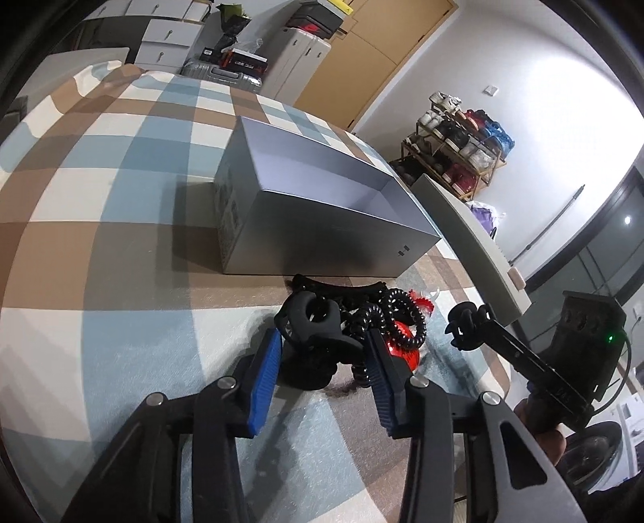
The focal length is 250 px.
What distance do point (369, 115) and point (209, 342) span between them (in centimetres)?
272.2

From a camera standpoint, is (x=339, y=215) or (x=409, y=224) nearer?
(x=339, y=215)

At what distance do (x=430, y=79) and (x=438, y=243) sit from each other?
7.360 feet

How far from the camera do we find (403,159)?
68.15 inches

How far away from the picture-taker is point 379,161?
563 mm

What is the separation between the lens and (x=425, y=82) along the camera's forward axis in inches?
64.46

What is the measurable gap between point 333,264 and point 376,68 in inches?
99.79

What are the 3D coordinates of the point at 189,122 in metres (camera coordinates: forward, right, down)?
(0.226, -0.161, -0.184)

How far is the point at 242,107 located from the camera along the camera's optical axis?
0.342 meters

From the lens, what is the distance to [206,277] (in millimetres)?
136

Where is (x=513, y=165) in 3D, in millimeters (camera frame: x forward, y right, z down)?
(1172, 1280, -739)

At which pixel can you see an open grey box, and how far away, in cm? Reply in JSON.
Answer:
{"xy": [322, 225], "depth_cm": 13.9}

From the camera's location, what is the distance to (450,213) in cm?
51.8

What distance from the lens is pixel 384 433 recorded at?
135 millimetres

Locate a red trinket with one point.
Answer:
[405, 356]

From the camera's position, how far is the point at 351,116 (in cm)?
215.5

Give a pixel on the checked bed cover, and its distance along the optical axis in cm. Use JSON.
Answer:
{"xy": [121, 201], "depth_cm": 12.4}

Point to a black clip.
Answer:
[314, 318]

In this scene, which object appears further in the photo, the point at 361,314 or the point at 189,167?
the point at 189,167

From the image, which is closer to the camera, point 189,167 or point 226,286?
point 226,286

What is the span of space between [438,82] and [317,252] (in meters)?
2.431
